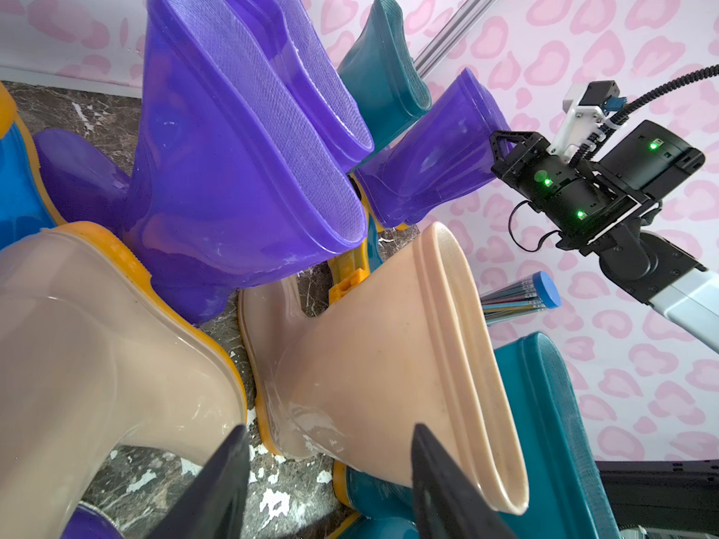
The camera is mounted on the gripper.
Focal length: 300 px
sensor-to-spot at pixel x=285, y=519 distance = 32.7 cm
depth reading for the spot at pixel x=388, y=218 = 66.0 cm
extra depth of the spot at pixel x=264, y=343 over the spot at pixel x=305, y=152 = 18.1 cm
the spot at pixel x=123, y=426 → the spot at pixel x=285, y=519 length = 23.2 cm
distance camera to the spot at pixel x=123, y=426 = 18.0 cm
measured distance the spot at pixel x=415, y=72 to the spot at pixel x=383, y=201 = 32.0 cm
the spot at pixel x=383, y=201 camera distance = 65.4 cm
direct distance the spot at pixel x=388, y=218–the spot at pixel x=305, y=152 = 50.7 cm
